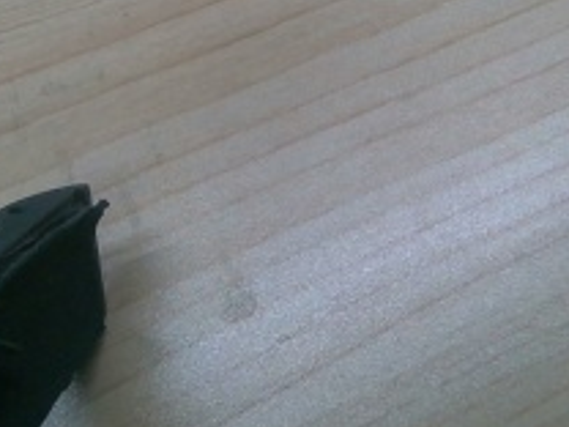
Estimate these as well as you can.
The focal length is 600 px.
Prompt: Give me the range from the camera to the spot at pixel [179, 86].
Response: Around 11.7 centimetres

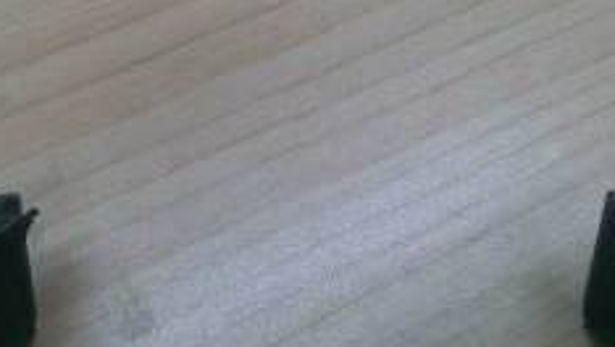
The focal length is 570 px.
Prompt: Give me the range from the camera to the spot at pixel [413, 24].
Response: Around 12.9 centimetres

